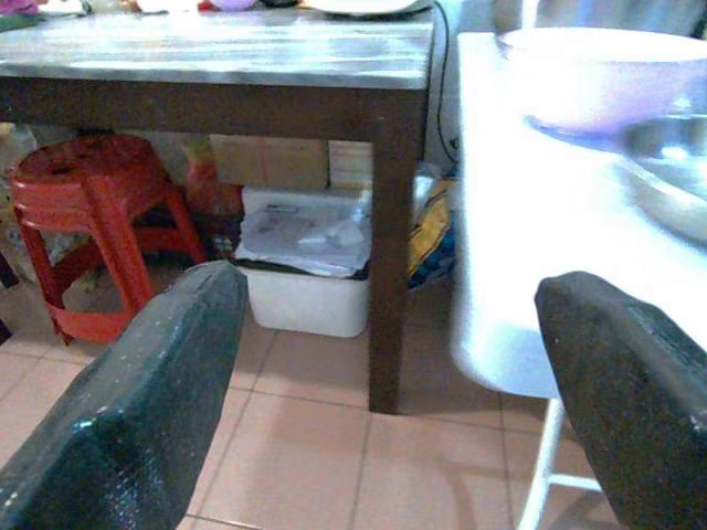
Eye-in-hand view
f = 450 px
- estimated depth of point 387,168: 62.5 cm.
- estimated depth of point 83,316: 102.3 cm.
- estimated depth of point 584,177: 30.8 cm.
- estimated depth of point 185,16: 90.8 cm.
